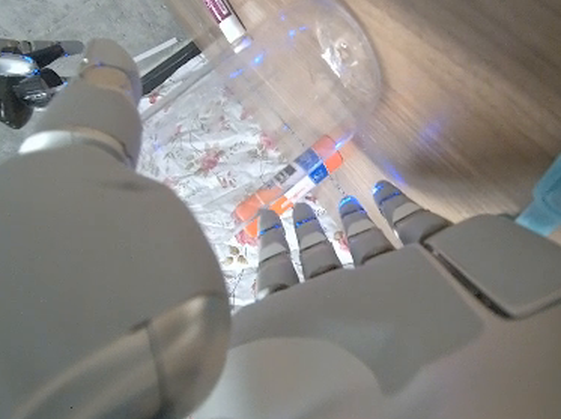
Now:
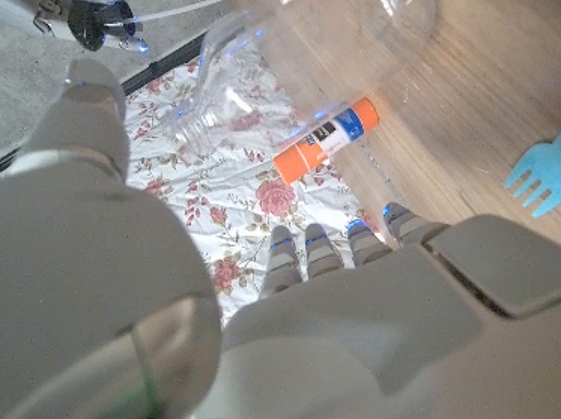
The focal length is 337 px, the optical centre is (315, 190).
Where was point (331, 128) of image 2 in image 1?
[292, 170]
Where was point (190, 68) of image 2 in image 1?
[152, 99]
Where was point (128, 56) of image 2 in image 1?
hidden
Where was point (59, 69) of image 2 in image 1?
hidden
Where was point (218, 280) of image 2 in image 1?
hidden
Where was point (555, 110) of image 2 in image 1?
[513, 191]
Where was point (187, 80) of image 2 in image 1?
[149, 111]
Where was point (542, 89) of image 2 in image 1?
[497, 170]
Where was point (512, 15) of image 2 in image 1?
[457, 97]
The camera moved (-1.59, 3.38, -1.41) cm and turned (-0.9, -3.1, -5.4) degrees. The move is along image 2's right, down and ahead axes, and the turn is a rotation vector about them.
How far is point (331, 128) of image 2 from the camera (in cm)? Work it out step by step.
Match in image 1: (292, 170)
Lens distortion: small
Corrected for the turn = (292, 170) rotated by (0.9, 3.1, 5.4) degrees = (312, 164)
Shift in y = 164 − 128 = 36 px
Pixels from centre = 164 − 190 = -26 px
Depth = (focal length × move down − pixels from centre × move ahead) / shift = (337 × 3.38 − (-26) × (-1.41)) / 36 = (1139.06 − 36.66) / 36 = 1102.4 / 36 = 30.6 cm
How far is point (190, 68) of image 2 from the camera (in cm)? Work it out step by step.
Match in image 1: (152, 99)
Lens distortion: small, but non-square pixels can throw off triangulation
Estimated depth ≈ 91.8 cm
